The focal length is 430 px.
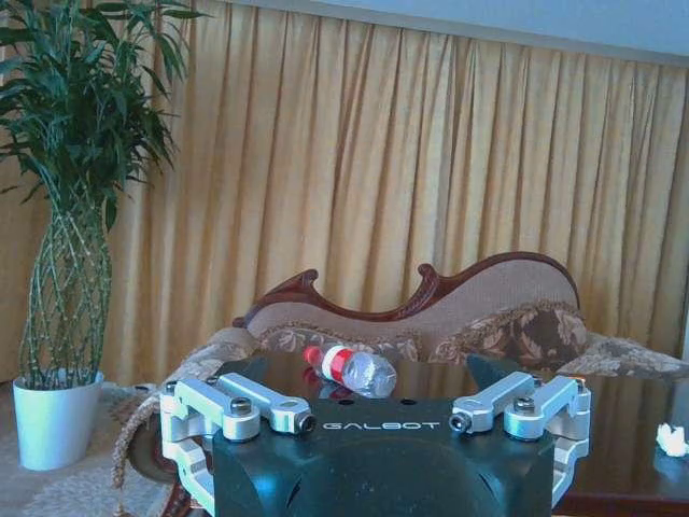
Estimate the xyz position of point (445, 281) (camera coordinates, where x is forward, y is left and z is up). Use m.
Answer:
(2.100, -0.492, -0.089)

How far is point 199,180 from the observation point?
2.458 meters

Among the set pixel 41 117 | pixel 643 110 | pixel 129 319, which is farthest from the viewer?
pixel 643 110

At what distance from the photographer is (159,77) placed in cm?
240.5

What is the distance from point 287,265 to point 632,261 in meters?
2.231

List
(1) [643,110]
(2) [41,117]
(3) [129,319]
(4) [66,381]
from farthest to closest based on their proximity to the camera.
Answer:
(1) [643,110]
(3) [129,319]
(4) [66,381]
(2) [41,117]

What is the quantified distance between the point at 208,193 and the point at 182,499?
1750 mm

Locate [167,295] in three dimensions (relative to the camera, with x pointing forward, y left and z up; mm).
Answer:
(2417, 1016, -183)

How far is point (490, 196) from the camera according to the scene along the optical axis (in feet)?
8.693

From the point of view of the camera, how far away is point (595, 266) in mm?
2740

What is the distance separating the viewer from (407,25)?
248.1 cm

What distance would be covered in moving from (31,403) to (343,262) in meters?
1.634

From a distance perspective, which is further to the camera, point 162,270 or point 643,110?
point 643,110

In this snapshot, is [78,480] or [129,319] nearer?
[78,480]

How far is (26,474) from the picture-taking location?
5.543 feet

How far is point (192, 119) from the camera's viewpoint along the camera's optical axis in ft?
7.986

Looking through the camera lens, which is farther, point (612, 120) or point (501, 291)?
point (612, 120)

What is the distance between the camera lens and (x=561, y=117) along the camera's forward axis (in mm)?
2655

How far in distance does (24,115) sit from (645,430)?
84.27 inches

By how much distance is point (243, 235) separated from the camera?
250.1 centimetres

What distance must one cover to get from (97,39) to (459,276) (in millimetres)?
1976

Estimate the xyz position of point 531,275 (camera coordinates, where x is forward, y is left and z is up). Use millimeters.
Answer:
(2066, -906, -56)

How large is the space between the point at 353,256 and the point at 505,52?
1.579 meters
